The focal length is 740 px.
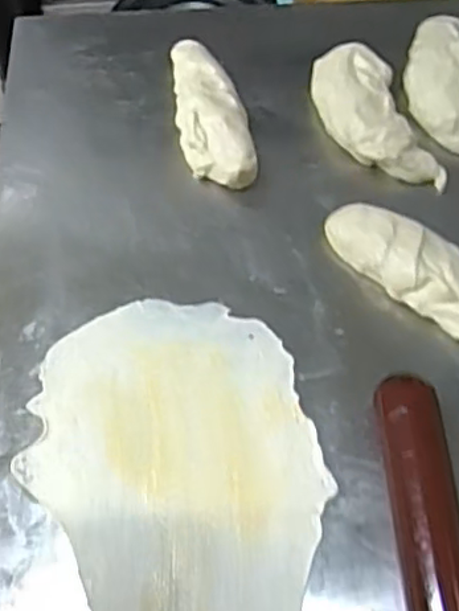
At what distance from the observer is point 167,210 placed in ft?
1.946

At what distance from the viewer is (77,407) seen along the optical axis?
489 mm

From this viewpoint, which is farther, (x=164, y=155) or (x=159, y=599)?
(x=164, y=155)

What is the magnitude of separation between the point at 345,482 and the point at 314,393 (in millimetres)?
65

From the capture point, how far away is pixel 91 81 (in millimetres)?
663

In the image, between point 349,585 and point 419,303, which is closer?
point 349,585

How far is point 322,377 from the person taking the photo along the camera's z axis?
0.508 m

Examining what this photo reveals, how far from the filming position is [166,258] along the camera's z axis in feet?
1.859

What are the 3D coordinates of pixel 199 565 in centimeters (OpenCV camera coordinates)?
(-1.8, 15.9, 43.8)

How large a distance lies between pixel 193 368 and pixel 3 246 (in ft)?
0.633

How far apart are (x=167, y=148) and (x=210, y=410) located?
0.797 feet

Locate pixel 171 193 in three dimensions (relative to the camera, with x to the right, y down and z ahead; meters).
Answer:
(-0.047, -0.089, 0.600)

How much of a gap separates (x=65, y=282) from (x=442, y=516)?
0.314 metres

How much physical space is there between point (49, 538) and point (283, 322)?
0.720ft

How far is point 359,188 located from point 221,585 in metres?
0.331

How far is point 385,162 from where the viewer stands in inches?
23.30

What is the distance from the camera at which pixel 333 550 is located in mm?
444

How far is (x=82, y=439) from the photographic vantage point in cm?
47.9

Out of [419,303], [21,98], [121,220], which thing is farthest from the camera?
[21,98]

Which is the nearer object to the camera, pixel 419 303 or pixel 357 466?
pixel 357 466

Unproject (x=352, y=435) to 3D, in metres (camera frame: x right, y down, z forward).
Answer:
(0.081, 0.086, 0.483)

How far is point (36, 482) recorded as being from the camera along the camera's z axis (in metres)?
0.465

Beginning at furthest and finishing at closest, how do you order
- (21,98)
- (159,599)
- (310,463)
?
(21,98), (310,463), (159,599)
